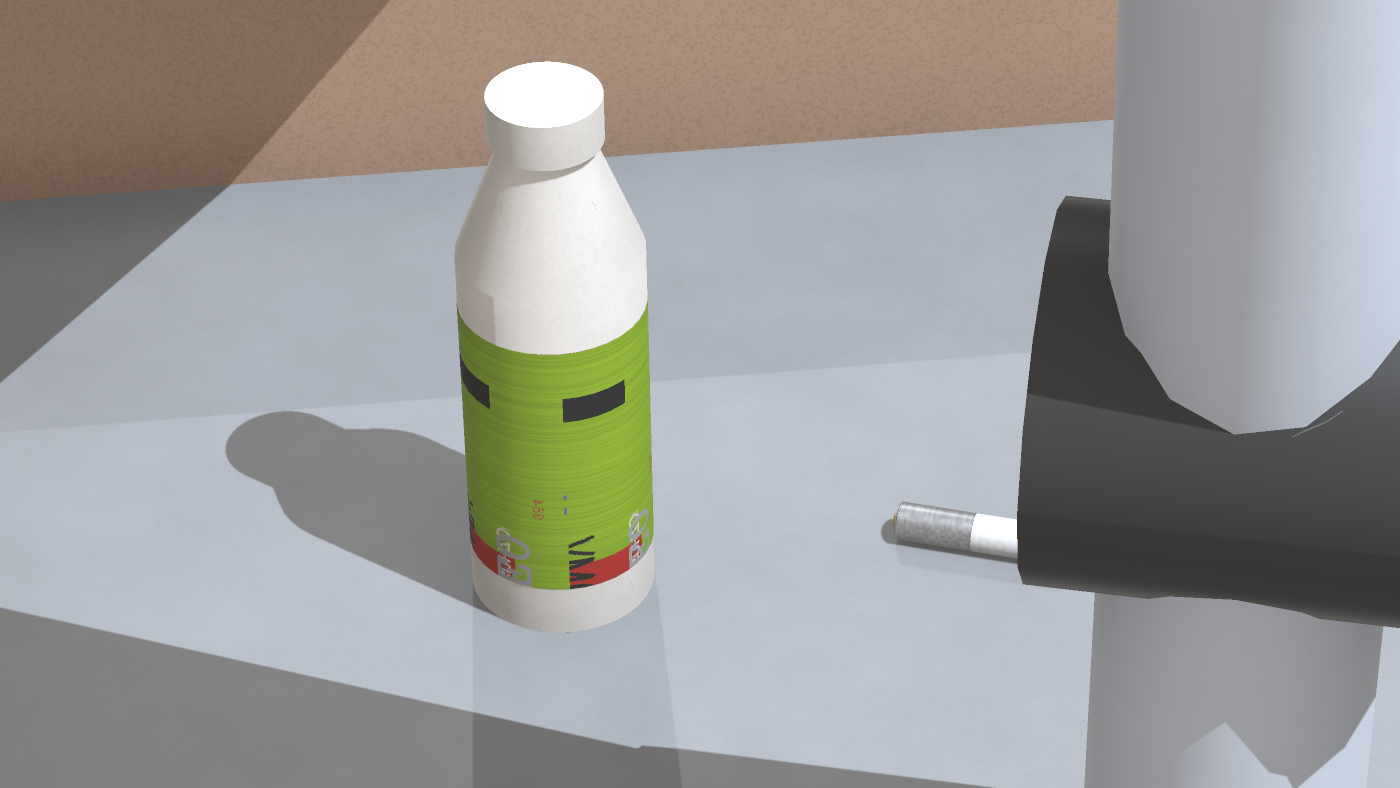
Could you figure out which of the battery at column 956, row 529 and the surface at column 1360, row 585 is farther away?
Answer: the battery at column 956, row 529
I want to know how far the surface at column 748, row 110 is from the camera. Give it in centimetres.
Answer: 135.4 centimeters
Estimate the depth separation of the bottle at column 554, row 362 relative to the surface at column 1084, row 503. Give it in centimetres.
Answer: 21.6 centimeters
